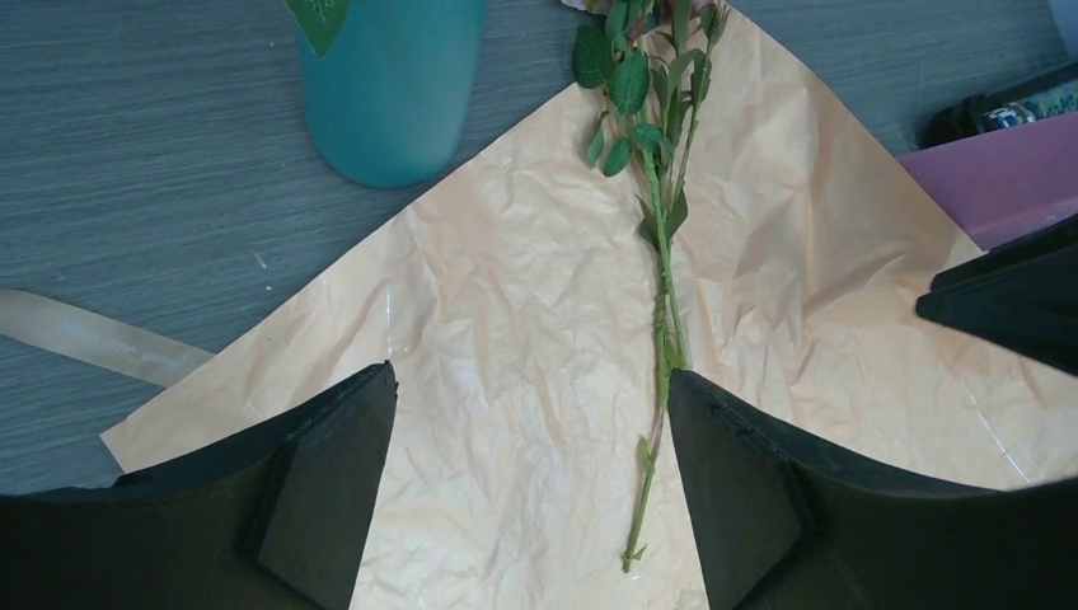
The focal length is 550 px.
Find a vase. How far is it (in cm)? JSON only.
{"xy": [387, 88], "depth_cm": 25.4}
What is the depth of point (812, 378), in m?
0.436
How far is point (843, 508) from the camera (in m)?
0.063
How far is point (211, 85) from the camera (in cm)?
34.0
